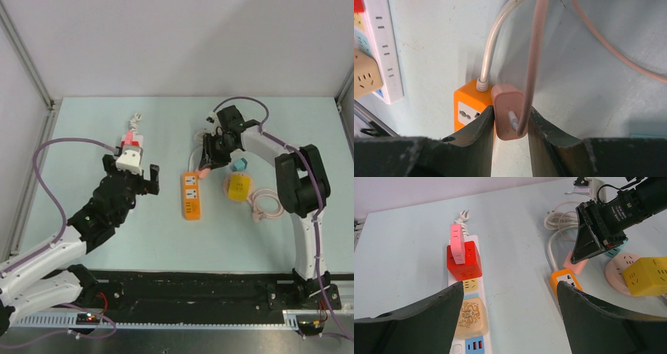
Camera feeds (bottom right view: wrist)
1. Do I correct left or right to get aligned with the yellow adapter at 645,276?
right
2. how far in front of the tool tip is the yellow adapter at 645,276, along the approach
3.5 in
